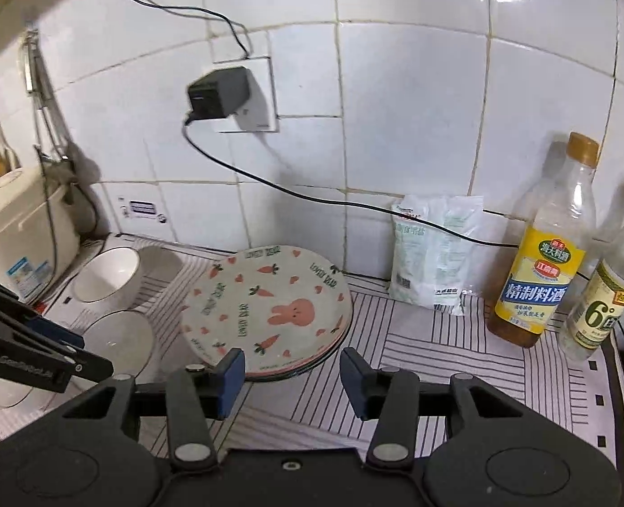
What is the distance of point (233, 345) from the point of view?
372 mm

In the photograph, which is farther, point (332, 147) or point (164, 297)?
point (164, 297)

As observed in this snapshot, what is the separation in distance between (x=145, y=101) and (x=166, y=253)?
0.264 metres

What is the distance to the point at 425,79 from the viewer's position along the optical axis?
304 millimetres

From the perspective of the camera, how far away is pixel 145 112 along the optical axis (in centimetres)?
42.2

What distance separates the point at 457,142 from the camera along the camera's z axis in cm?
33.5

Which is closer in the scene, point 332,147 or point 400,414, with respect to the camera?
point 400,414

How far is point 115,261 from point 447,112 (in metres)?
0.515

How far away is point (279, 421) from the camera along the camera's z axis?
31.9cm

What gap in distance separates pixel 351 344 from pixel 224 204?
10.76 inches

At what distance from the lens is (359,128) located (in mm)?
363

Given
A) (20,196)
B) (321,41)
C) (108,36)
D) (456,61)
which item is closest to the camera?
(456,61)

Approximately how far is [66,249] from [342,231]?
1.688 feet

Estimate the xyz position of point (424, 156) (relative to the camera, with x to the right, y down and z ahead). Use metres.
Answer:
(0.128, -0.112, 0.359)

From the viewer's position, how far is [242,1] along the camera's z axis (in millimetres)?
294

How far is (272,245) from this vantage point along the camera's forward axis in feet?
1.678

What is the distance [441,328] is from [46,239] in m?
0.656

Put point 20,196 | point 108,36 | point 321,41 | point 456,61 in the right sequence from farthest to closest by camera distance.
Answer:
point 20,196 > point 108,36 > point 321,41 > point 456,61

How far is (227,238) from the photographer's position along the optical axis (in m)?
0.532

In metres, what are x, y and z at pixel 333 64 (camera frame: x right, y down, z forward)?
(0.026, -0.205, 0.323)

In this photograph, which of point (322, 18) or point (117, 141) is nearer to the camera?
point (322, 18)

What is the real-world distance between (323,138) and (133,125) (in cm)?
29.9

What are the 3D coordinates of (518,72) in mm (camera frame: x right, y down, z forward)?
(214, -190, 261)
